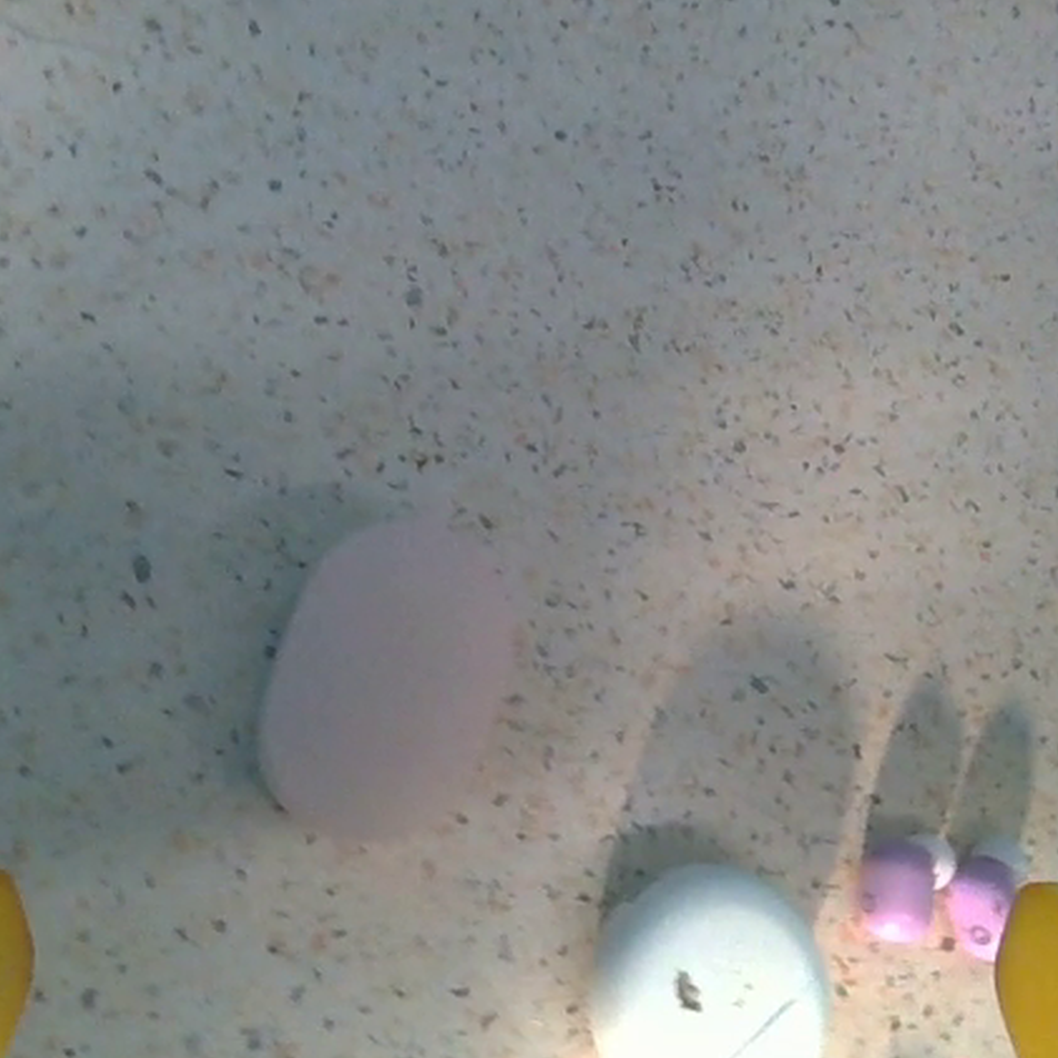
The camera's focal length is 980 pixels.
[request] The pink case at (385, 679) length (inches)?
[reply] 2.7 inches.
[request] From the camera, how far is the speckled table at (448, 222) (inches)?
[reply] 9.0 inches.
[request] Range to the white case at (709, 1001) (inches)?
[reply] 7.1 inches.
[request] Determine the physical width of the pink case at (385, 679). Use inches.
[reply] 1.8 inches.
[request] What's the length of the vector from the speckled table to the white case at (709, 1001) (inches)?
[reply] 6.9 inches.
